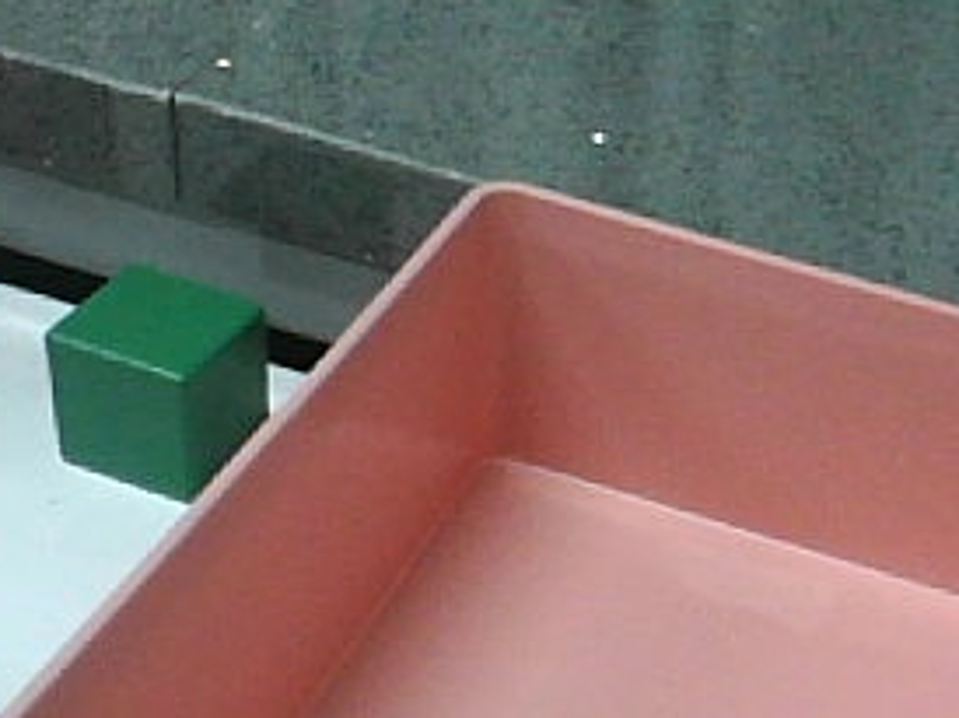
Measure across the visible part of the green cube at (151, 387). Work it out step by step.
Actual size ≈ 6.6 cm
Endpoints: (122, 477), (187, 281)
Apparent size = √((187 − 122)² + (477 − 281)²) = 206 px
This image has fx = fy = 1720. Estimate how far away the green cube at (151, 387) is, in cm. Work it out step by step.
Distance = focal length × actual size ÷ apparent size = 1720 × 6.6 ÷ 206 = 55.1 cm
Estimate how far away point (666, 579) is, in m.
0.55
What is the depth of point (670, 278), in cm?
52.2
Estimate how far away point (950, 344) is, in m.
0.51
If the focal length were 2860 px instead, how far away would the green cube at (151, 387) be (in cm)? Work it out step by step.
Distance = focal length × actual size ÷ apparent size = 2860 × 6.6 ÷ 206 = 91.6 cm
